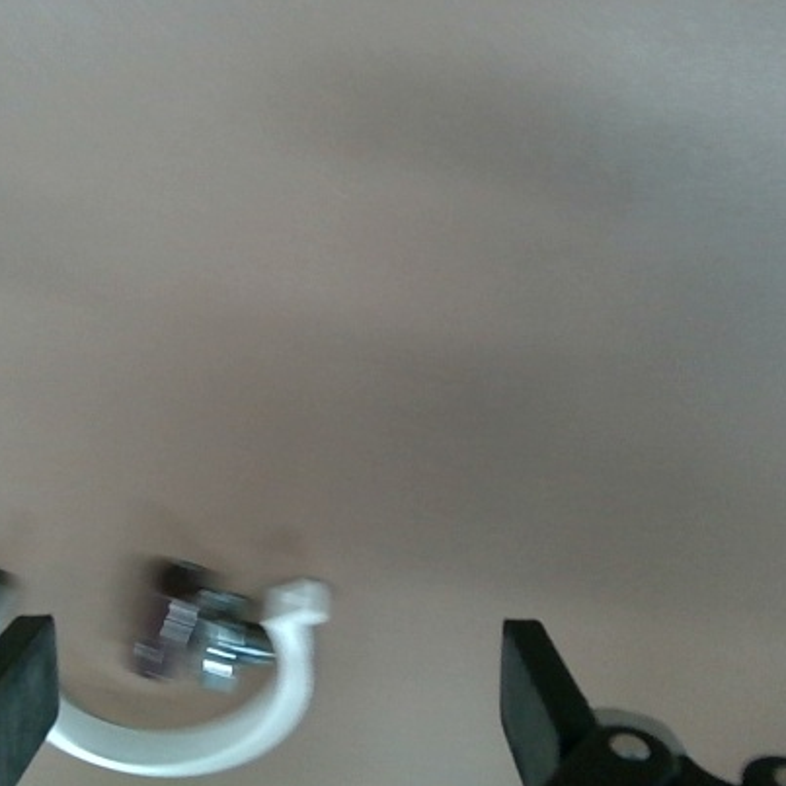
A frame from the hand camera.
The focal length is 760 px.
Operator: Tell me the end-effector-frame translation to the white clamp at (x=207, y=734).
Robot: Left by 6.2 centimeters, then down by 18.0 centimeters, then forward by 27.6 centimeters
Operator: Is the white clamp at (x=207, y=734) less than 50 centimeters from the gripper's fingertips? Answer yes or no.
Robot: Yes
